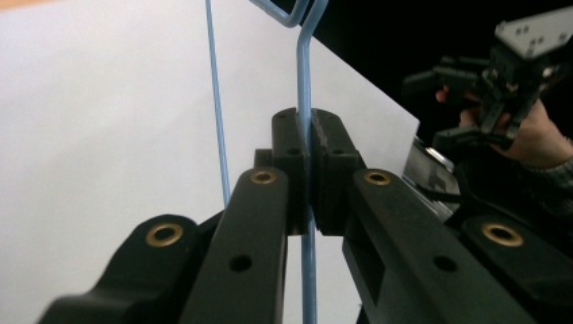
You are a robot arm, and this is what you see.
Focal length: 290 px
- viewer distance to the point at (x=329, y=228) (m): 0.08
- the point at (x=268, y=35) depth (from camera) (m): 0.51
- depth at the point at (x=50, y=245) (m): 0.22
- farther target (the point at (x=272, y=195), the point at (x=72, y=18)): point at (x=72, y=18)
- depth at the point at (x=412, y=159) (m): 1.78
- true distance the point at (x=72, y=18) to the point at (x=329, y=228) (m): 0.42
